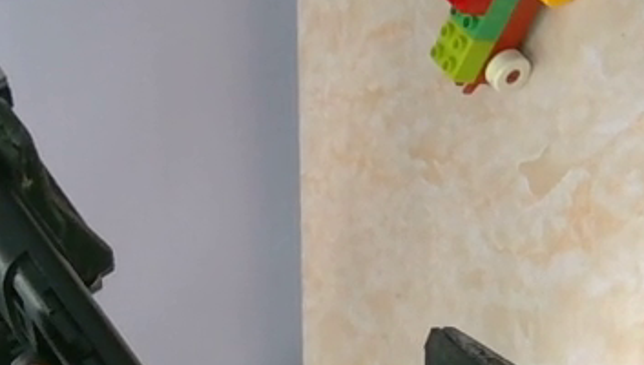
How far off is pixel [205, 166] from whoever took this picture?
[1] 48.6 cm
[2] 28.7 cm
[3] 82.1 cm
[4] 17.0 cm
3
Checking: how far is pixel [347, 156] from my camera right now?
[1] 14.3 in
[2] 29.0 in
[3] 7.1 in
2
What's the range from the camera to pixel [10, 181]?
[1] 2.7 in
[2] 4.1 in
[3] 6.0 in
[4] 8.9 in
3
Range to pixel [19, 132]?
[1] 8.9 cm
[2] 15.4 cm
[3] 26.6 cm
2
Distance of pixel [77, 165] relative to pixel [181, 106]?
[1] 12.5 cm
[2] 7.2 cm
1
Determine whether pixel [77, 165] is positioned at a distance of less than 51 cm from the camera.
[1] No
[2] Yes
1
